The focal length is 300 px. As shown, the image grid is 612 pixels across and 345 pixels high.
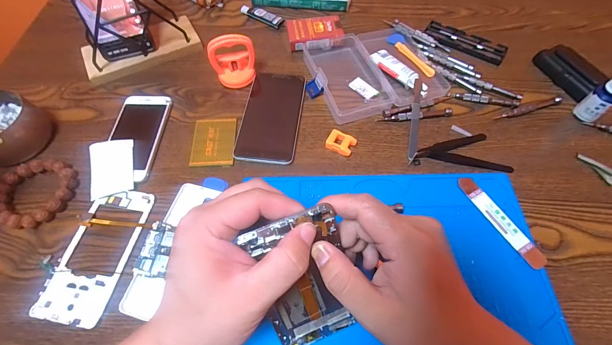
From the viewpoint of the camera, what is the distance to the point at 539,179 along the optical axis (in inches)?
14.38

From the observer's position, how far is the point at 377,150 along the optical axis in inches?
15.25

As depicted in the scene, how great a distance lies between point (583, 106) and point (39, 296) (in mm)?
681

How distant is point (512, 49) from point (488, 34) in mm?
45

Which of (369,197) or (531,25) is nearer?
(369,197)

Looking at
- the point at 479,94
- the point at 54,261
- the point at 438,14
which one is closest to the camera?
the point at 54,261

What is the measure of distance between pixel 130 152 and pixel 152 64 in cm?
16.3

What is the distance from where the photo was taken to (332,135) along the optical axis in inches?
15.12

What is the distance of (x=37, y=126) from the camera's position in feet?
1.283

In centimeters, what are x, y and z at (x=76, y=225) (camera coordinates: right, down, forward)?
(-25.8, 5.9, 33.4)

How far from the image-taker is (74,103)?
43.2 cm

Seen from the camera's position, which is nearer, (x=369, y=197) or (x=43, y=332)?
(x=369, y=197)

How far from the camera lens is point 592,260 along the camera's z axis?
31.9 cm

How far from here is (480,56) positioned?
0.469m

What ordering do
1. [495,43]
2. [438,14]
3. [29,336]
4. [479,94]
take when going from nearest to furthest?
[29,336]
[479,94]
[495,43]
[438,14]

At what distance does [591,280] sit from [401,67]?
0.331m

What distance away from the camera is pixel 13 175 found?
1.173ft

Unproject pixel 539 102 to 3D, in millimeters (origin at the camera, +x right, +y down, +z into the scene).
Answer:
(328, -98, 418)

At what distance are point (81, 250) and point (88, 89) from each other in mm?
254

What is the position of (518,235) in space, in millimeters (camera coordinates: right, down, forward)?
(232, 69, 325)

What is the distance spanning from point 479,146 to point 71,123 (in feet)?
1.814

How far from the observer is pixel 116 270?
1.014 ft

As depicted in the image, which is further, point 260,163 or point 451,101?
point 451,101
